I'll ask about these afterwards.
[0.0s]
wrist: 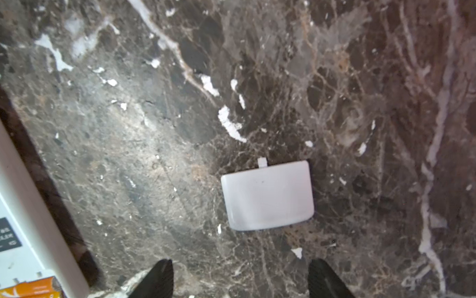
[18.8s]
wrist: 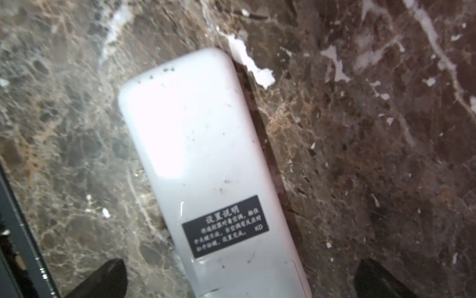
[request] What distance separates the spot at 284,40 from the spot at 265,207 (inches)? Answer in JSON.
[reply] {"result_in": 3}
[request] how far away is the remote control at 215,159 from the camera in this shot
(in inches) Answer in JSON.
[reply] {"result_in": 4}
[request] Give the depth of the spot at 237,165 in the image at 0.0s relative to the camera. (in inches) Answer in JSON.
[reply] {"result_in": 5}
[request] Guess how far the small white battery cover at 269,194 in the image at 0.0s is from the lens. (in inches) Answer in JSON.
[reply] {"result_in": 5}
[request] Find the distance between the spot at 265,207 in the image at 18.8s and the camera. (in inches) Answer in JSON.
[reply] {"result_in": 4}
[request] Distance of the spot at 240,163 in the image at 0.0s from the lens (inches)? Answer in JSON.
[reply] {"result_in": 5}
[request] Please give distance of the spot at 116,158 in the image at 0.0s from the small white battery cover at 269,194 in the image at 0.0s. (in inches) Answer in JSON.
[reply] {"result_in": 3}
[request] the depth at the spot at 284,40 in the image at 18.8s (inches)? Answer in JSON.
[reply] {"result_in": 4}
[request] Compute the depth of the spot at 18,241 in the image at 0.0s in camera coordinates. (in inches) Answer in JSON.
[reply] {"result_in": 5}
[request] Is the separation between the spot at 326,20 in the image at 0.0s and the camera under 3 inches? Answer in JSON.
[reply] {"result": false}
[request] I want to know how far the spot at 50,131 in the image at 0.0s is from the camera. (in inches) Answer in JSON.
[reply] {"result_in": 5}
